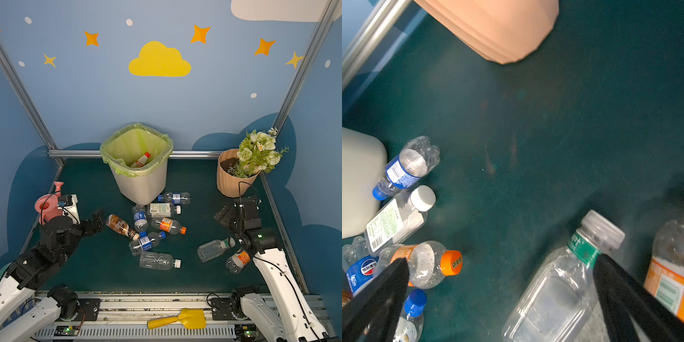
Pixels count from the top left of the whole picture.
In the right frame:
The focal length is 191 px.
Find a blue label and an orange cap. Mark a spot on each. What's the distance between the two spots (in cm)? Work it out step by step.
Blue label: pixel (367, 267), depth ≈ 34.6 cm
Orange cap: pixel (452, 262), depth ≈ 27.1 cm
Difference in the image plane ≈ 17.5 cm
Depth difference = 34.6 − 27.1 = 7.5 cm
Total distance = √(difference in the image plane² + depth difference²) = √(17.5² + 7.5²) = 19.0 cm
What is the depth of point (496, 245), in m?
0.288
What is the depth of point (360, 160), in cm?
36.7
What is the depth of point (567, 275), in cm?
19.5
